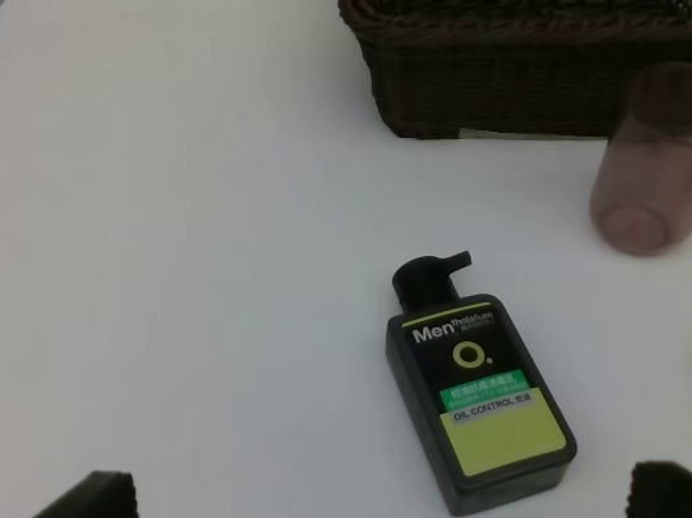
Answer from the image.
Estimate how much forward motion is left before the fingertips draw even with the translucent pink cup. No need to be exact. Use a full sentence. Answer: The along-axis distance from the fingertips to the translucent pink cup works out to 30 centimetres.
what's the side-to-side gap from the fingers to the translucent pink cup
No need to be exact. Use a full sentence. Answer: Measured sideways from the fingers, the position of the translucent pink cup is 16 centimetres to the right.
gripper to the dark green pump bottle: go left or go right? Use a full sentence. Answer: The dark green pump bottle is positioned to the gripper's right.
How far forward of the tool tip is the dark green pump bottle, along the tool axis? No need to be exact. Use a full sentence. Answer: Along the tool axis, the dark green pump bottle sits beyond the tool tip by 22 centimetres.
